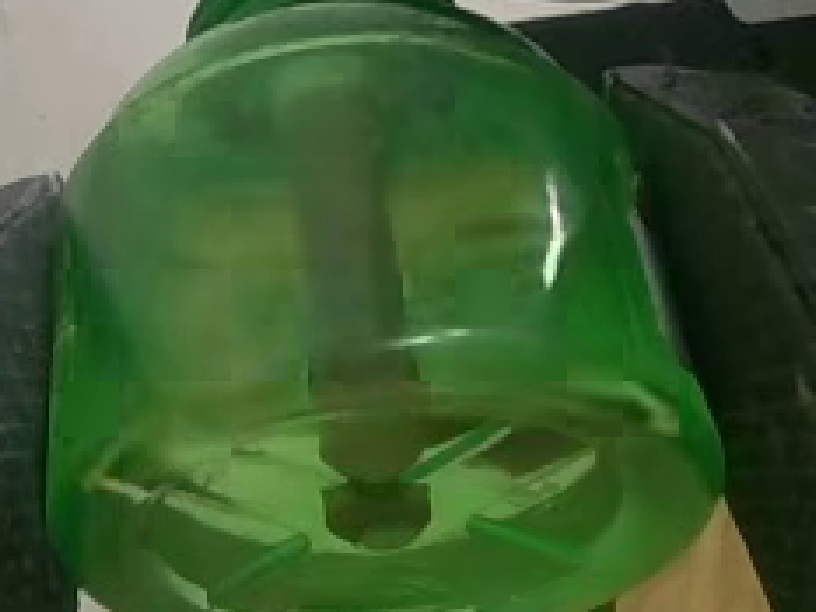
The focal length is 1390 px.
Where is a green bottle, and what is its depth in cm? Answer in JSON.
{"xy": [376, 396], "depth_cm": 7.7}
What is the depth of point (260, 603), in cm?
9.3
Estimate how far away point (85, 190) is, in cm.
9.2
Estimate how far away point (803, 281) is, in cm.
7.0
